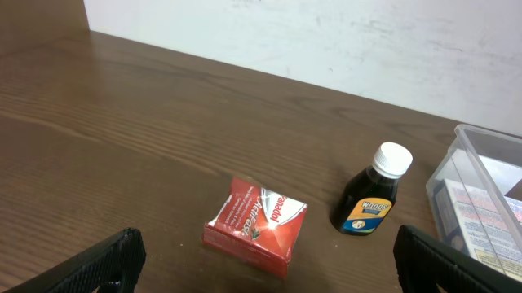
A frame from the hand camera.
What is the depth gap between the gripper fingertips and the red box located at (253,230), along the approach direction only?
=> The forward distance from the fingertips along the approach axis to the red box located at (253,230) is 11.3 cm.
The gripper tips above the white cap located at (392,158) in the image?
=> No.
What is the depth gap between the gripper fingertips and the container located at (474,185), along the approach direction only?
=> The forward distance from the fingertips along the approach axis to the container located at (474,185) is 17.1 cm.
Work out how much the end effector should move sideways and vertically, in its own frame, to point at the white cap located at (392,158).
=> The sideways and vertical offset from the gripper's axis to the white cap located at (392,158) is 11.5 cm right and 4.0 cm down.
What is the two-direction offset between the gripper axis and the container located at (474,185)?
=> Aligning the claw with the container located at (474,185) in gripper coordinates takes 23.4 cm right and 9.4 cm down.
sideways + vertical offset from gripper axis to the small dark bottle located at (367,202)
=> In the gripper's frame, pointing the fingers straight at the small dark bottle located at (367,202) calls for a shift of 10.4 cm right and 9.2 cm down.
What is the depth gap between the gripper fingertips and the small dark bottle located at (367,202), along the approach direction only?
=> The forward distance from the fingertips along the approach axis to the small dark bottle located at (367,202) is 14.0 cm.
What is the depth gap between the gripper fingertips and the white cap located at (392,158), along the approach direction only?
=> The forward distance from the fingertips along the approach axis to the white cap located at (392,158) is 13.5 cm.
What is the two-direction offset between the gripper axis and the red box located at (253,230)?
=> To center the red box located at (253,230) on the tool axis, the gripper moves 0.8 cm left and 10.3 cm down.
